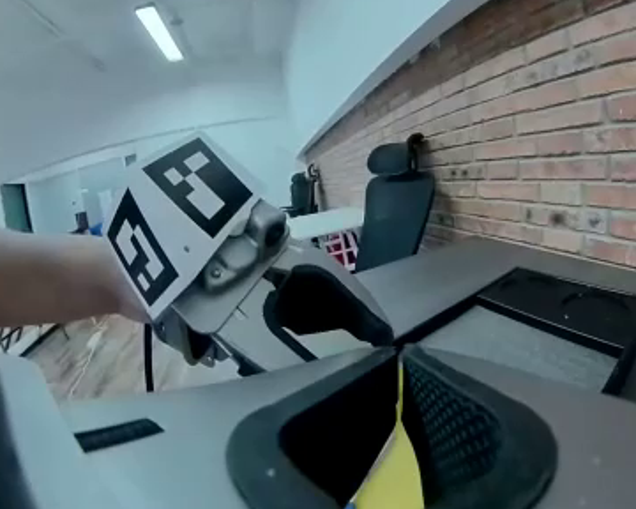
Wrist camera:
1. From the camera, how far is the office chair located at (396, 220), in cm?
96.0 cm
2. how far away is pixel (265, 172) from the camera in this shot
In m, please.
4.077 m
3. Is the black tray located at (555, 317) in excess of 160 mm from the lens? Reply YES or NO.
YES
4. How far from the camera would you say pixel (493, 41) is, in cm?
44.1 cm
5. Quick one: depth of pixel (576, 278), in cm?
35.2 cm
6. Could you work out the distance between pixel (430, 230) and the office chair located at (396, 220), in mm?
186 mm
